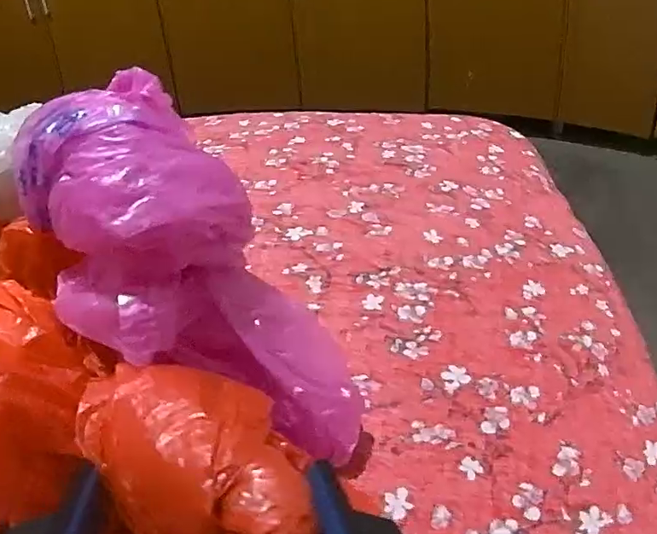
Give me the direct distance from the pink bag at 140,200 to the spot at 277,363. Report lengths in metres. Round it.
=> 0.05 m
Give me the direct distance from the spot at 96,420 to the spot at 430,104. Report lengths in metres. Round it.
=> 1.56 m
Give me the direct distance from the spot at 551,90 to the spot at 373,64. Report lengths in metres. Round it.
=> 0.55 m
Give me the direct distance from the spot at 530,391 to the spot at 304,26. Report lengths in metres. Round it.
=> 1.42 m
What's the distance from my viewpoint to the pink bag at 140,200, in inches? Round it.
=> 4 in
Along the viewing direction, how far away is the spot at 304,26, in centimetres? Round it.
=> 139 cm
